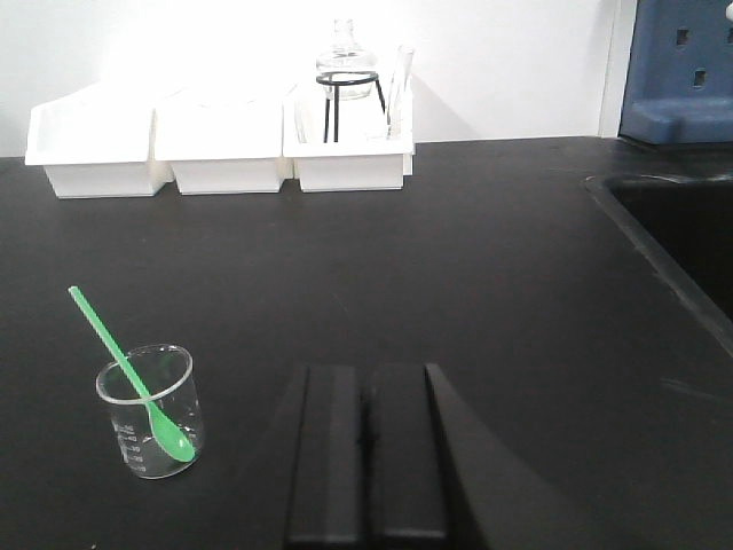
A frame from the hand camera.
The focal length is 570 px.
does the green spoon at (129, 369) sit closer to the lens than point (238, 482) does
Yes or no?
no
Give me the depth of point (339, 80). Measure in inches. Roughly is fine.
I'd say 27 in.
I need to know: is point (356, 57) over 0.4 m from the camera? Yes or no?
yes
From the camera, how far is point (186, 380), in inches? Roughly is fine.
It's roughly 12 in from the lens.
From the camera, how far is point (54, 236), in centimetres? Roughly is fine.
The depth is 62 cm.
